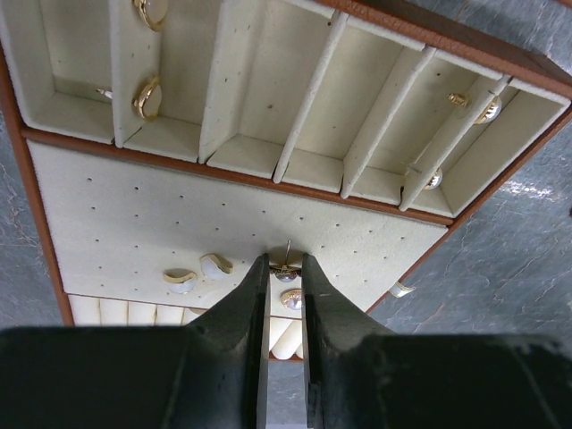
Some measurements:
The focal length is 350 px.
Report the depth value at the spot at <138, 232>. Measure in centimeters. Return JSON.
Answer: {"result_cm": 13.4}
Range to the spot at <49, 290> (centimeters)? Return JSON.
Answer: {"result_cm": 20.0}
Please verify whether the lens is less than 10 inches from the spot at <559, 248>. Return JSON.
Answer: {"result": true}
